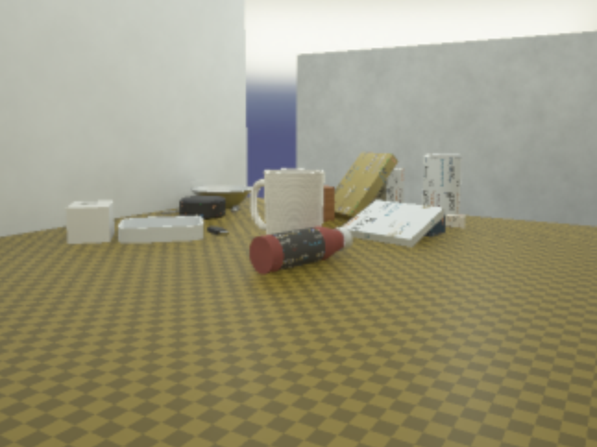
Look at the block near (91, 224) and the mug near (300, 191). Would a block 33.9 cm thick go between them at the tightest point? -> no
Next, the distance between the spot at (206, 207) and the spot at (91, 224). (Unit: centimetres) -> approximately 23.6 cm
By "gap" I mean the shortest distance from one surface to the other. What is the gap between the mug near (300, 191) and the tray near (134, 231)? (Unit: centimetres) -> approximately 8.4 cm
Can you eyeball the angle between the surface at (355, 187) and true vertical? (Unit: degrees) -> approximately 42 deg
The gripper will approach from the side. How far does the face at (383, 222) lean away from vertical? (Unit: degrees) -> approximately 70 deg
